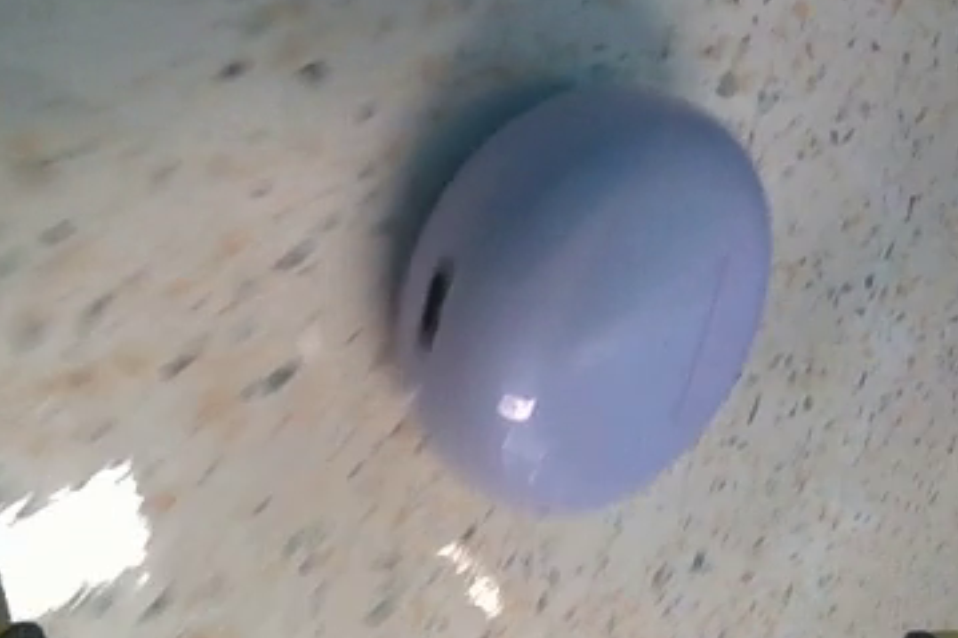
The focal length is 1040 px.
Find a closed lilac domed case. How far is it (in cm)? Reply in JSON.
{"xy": [580, 300], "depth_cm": 10.3}
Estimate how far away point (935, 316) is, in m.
0.21
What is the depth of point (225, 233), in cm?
9.7
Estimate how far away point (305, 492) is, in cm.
11.5
